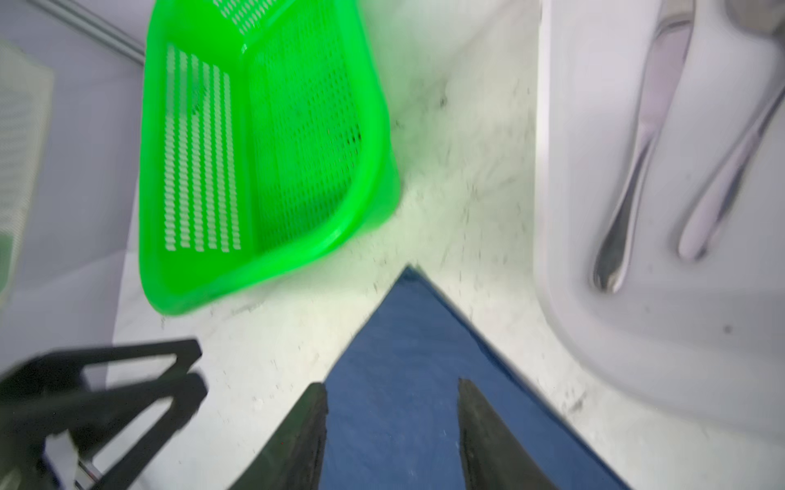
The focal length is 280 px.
**Question:** On the screen, which way vertically is the white tray at (685, 339) from the knife at (669, 48)? Up or down?
A: up B: down
**Answer:** B

**Question:** Does the gripper undershoot the knife at (669, 48) with its fingertips when it advances 60 millimeters in its pointing direction?
A: No B: Yes
**Answer:** B

**Question:** Should the knife at (669, 48) be moved right in order to line up with the stationary gripper?
A: Yes B: No
**Answer:** B

**Question:** Is the white tray at (685, 339) placed to the left of the hand?
A: Yes B: No
**Answer:** B

**Question:** Say the robot moves its gripper 80 millimeters forward in the direction it's pointing. Would the fingertips end up short of where they'd be level with the white tray at (685, 339)?
A: Yes B: No
**Answer:** B

